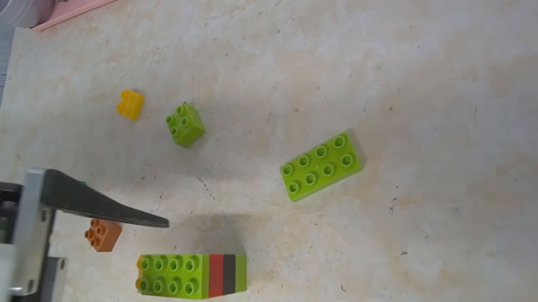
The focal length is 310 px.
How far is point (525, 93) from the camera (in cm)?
20.4
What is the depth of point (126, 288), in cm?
36.2
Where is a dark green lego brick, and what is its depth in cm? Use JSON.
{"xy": [172, 276], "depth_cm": 24.2}
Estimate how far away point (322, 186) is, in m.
0.26
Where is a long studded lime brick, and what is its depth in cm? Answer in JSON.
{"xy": [326, 165], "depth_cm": 25.1}
